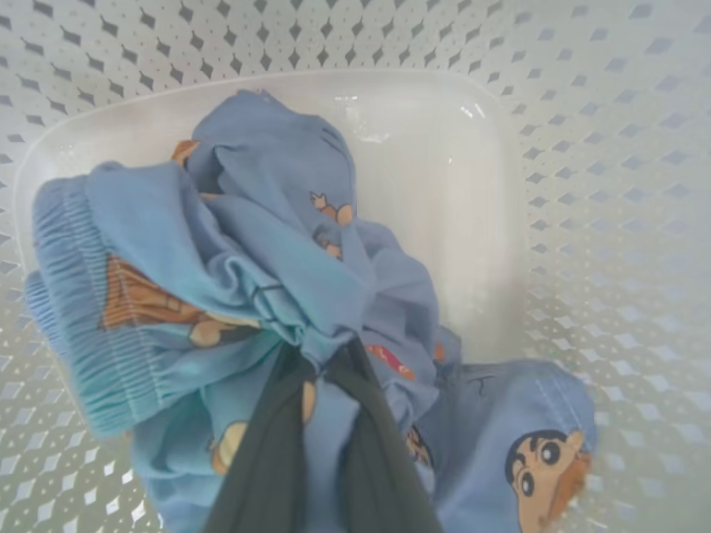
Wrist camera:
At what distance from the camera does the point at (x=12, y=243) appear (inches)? 4.8 in.
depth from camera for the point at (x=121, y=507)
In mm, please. 139 mm.
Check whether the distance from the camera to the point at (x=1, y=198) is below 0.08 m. No.
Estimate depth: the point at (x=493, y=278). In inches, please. 7.7 in.
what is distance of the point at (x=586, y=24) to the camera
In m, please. 0.123 m.
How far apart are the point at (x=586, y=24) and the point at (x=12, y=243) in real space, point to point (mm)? 214 mm.
